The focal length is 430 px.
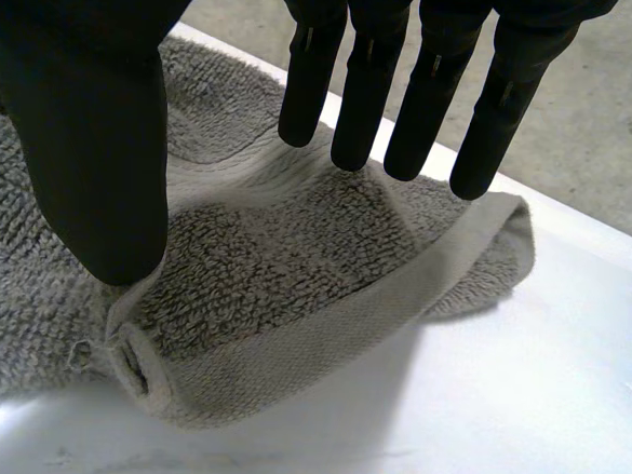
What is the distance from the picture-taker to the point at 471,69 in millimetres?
498

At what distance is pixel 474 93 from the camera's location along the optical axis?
1.664 feet

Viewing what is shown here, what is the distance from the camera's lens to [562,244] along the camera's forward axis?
348 millimetres

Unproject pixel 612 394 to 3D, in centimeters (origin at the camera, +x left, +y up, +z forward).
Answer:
(-13.2, -7.0, 18.9)

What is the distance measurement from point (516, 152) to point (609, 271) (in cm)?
23.0

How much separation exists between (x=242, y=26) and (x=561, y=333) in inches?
21.36

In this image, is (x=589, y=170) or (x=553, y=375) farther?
(x=589, y=170)

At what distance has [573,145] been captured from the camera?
0.49 m

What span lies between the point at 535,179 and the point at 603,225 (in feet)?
0.30

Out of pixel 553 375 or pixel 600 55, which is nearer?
pixel 553 375

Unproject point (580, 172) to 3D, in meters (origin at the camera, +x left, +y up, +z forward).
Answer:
(-0.310, 0.076, 0.499)

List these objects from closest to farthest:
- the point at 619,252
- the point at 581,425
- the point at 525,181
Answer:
the point at 581,425, the point at 619,252, the point at 525,181

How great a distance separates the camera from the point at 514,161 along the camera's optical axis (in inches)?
20.47

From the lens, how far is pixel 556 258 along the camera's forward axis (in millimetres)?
311

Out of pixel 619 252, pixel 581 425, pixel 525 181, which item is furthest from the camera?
pixel 525 181

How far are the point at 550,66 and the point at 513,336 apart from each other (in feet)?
1.29

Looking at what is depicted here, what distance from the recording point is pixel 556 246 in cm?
33.6

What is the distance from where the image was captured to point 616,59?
450mm

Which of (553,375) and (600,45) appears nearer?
(553,375)

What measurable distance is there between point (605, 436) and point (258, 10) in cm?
58.1

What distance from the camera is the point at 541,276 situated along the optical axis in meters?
0.27

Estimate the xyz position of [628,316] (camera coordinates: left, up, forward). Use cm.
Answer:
(-19.4, -5.0, 26.4)
